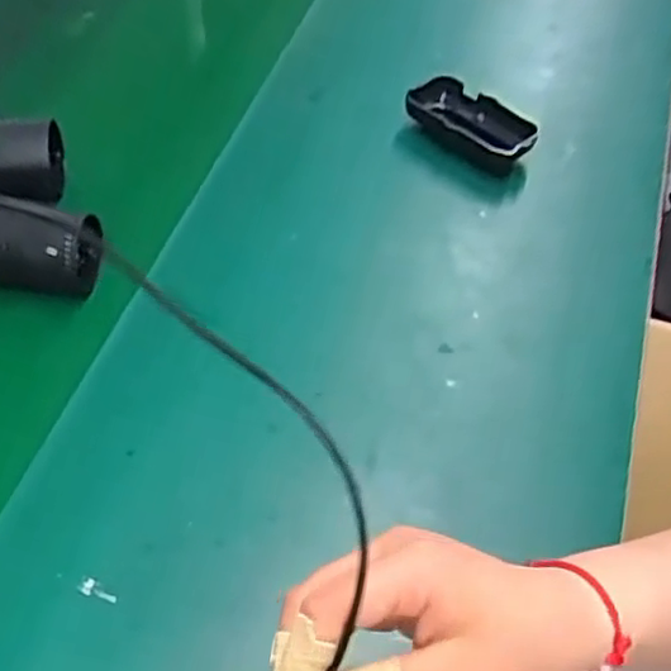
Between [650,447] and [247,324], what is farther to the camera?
[650,447]

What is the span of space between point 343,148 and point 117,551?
371mm

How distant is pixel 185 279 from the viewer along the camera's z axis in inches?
20.31

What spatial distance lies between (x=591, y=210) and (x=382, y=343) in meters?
0.245

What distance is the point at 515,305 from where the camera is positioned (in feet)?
1.993

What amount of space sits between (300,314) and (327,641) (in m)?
0.308

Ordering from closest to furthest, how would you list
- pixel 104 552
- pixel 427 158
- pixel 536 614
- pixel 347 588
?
pixel 347 588 < pixel 536 614 < pixel 104 552 < pixel 427 158

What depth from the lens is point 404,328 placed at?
56.0cm

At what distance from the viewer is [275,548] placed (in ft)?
1.490

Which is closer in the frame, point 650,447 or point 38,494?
point 38,494

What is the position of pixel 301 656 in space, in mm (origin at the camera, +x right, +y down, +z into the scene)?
(-11, 109, 259)

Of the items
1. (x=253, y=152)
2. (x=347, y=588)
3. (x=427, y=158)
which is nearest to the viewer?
(x=347, y=588)

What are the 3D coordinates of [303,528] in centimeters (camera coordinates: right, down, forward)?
(-1.9, 11.5, 46.2)

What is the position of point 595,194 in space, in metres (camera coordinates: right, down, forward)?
(0.212, -0.112, 0.692)

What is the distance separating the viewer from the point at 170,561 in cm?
44.3

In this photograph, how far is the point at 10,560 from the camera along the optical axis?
425 mm

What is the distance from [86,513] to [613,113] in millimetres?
574

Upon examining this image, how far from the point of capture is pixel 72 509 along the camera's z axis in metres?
0.446

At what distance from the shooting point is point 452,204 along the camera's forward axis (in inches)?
25.80

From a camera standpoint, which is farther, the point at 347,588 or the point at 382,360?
the point at 382,360

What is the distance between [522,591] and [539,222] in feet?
1.386

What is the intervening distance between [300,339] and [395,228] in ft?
0.466

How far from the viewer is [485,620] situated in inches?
10.62
